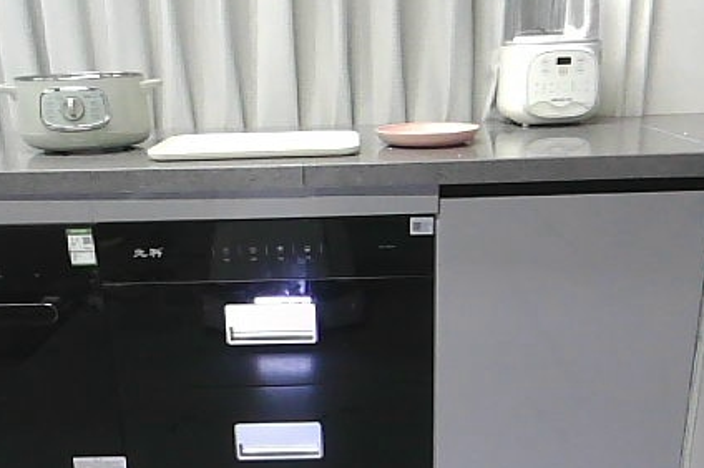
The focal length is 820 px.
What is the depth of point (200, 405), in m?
1.550
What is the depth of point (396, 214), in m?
1.405
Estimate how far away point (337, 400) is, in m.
1.541
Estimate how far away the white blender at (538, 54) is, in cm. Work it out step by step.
Physical span ≈ 20.4 cm
Edges: (500, 54), (600, 54)
Apparent span = 600 - 500 = 100 px
Distance = focal length × physical span / apparent span = 820 × 20.4 / 100 = 167.3 cm
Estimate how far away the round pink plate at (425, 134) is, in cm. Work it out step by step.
Physical span ≈ 17.4 cm
Edges: (379, 134), (474, 134)
Apparent span = 474 - 379 = 95 px
Distance = focal length × physical span / apparent span = 820 × 17.4 / 95 = 150.2 cm
